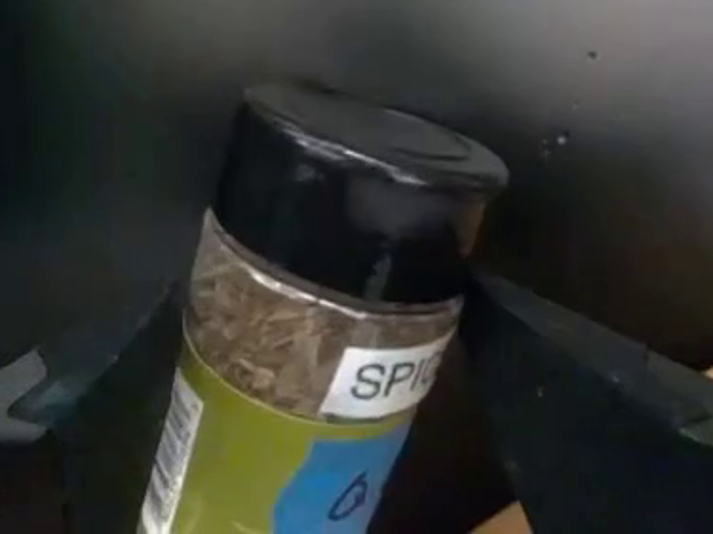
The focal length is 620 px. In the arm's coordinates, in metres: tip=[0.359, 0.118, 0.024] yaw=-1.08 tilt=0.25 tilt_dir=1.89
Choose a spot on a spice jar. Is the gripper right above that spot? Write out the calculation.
Spice jar: pixel (322, 324)
Where the gripper would land: (332, 297)
Gap right in the image ~ 0.002 m
Gap up in the image ~ 0.009 m (measured parallel to the ground, though from here the point appears below the landing spot)
Image right, in the arm's axes = (cos(yaw), sin(yaw)) = (cos(-1.08), sin(-1.08)) = (0.471, -0.882)
Image up, in the arm's axes = (-sin(yaw), cos(yaw)) = (0.882, 0.471)
Move = gap right * image right + gap up * image up = 0.002 * (0.471, -0.882) + 0.009 * (0.882, 0.471) = (0.009, 0.002) m
Target = tip + move = (0.359, 0.118) + (0.009, 0.002) = (0.368, 0.120) m
Length of the move = sqrt(0.009**2 + 0.002**2) = 0.009 m
Lined up (within 0.02 m)? 0.009 < 0.02, so yes
